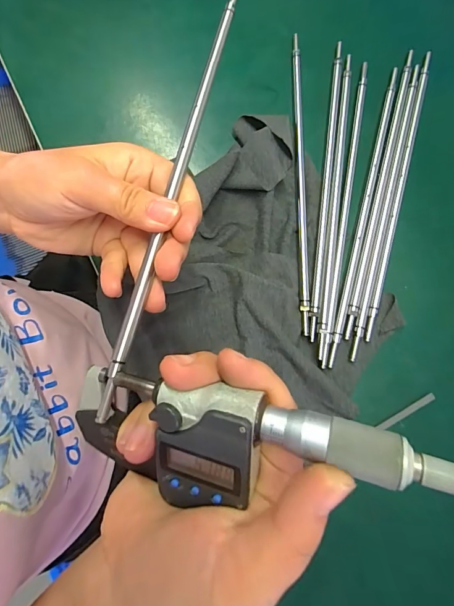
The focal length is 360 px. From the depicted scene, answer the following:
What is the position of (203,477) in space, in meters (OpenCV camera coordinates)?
(-0.010, 0.069, 0.159)

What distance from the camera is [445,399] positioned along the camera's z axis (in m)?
0.291

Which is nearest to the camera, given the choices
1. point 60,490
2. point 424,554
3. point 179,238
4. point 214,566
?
point 214,566

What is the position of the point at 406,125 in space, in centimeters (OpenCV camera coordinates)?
(16.3, -16.2, 30.8)

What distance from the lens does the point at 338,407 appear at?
279 millimetres

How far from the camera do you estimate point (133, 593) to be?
14.7 centimetres

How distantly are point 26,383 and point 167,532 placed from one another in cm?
14.2

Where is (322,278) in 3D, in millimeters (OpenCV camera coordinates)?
(78, -23, 295)

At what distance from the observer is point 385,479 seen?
13.3cm

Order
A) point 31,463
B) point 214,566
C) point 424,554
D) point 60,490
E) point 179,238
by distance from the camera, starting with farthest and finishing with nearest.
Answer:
1. point 424,554
2. point 60,490
3. point 31,463
4. point 179,238
5. point 214,566

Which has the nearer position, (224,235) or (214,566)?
(214,566)

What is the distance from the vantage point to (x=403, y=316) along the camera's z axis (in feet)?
0.971

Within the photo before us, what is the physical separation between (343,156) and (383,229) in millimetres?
73

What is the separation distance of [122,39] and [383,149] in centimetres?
27.0

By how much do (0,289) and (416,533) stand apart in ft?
1.175

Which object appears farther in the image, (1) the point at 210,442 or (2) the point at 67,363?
(2) the point at 67,363

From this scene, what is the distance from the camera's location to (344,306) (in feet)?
0.954

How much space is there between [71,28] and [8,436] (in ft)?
1.159

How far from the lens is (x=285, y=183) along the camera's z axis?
303 millimetres

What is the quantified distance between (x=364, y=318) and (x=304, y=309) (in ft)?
0.158

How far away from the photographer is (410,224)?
30.7 cm

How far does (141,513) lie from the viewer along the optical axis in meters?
0.169

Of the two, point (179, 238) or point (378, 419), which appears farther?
point (378, 419)
